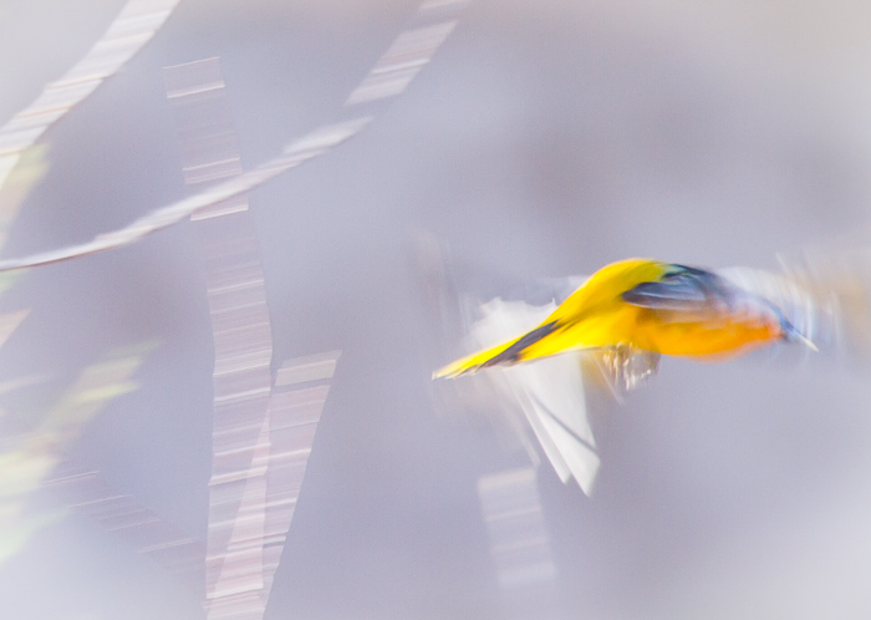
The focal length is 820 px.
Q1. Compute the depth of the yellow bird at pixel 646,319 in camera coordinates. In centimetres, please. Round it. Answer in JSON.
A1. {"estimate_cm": 29}

